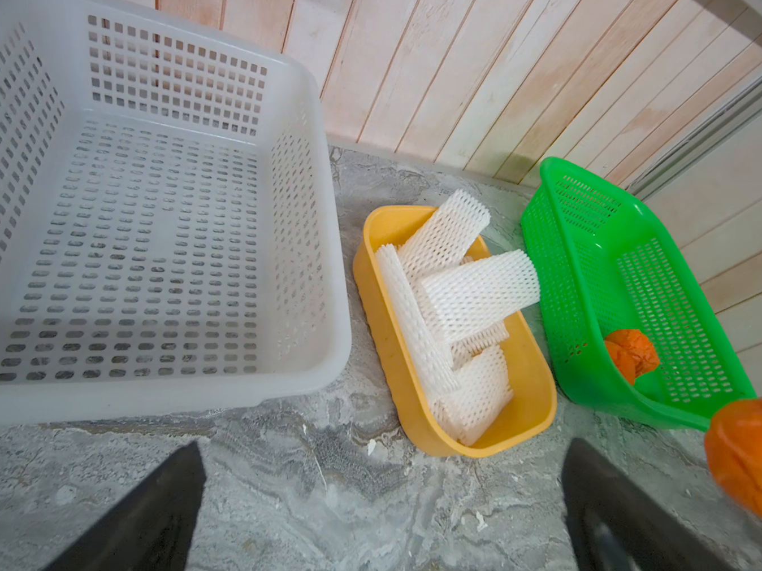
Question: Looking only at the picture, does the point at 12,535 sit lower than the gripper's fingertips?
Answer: Yep

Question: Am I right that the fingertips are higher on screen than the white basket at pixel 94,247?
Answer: Nope

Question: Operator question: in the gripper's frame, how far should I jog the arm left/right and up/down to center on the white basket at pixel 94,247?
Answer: Left: 24.6 centimetres and down: 6.3 centimetres

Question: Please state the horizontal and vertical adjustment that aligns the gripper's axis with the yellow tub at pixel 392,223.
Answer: Right: 1.3 centimetres and down: 9.1 centimetres

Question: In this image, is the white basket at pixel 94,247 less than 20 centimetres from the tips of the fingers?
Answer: Nope

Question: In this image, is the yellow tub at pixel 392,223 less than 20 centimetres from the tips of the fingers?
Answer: Nope

